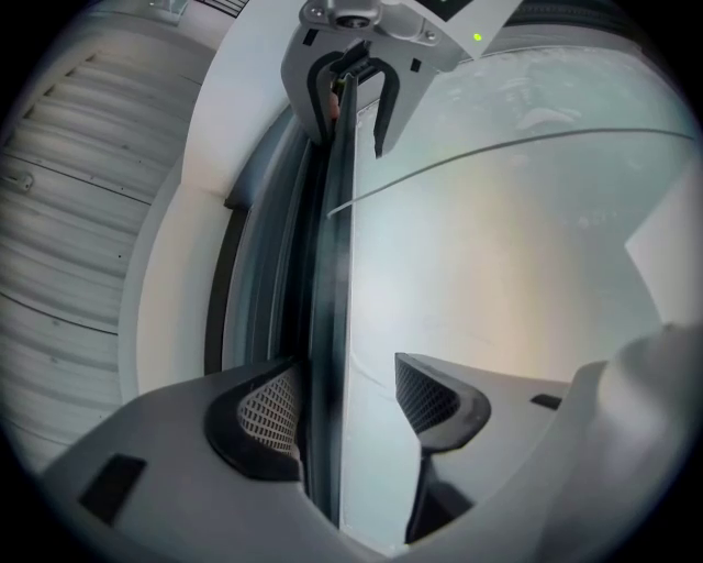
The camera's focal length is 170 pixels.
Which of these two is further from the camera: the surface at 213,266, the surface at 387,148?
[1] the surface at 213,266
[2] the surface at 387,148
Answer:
[1]
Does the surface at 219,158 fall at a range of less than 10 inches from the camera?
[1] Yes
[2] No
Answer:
[2]
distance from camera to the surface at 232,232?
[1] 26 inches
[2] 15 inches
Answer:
[1]
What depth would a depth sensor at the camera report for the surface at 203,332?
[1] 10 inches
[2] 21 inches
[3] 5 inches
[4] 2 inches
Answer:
[2]
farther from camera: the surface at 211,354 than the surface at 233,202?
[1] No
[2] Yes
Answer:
[1]
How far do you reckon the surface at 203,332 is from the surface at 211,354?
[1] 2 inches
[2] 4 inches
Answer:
[2]
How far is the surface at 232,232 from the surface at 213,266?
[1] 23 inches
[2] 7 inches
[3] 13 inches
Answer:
[2]
